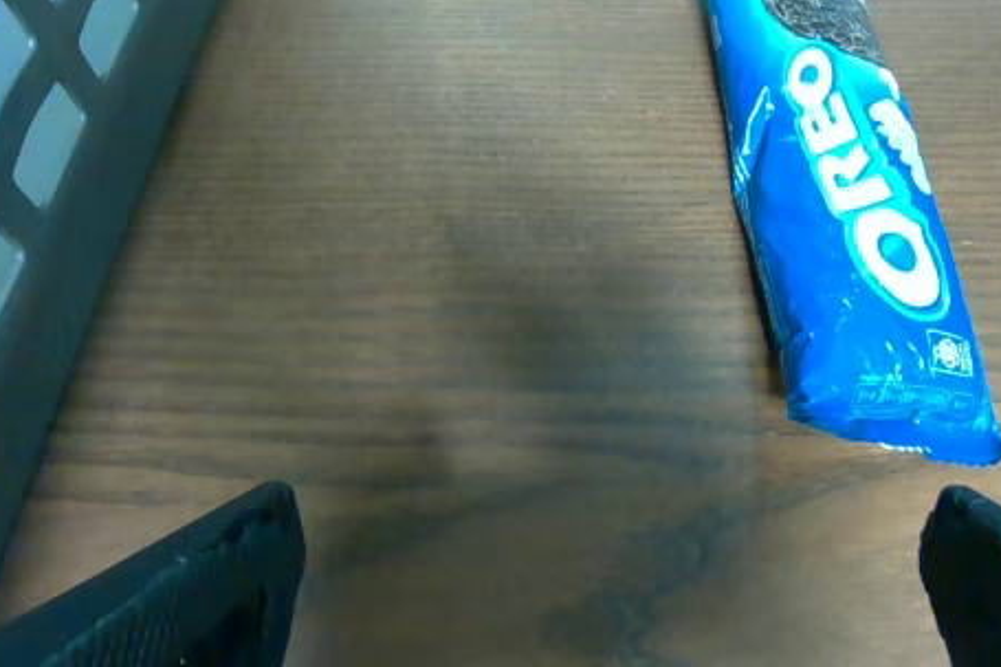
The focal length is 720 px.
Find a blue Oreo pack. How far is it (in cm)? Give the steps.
Pixel: (848, 161)
Endpoints: (738, 212), (923, 156)
Apparent span = sqrt((923 - 738)^2 + (212 - 156)^2) = 193 px
Physical span: about 5.4 cm
Depth = focal length * physical span / apparent span = 720 * 5.4 / 193 = 20.1 cm
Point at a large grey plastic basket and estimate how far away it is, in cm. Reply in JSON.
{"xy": [9, 205], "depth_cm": 13.7}
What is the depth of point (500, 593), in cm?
16.5
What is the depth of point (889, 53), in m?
0.256
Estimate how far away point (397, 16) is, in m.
0.246
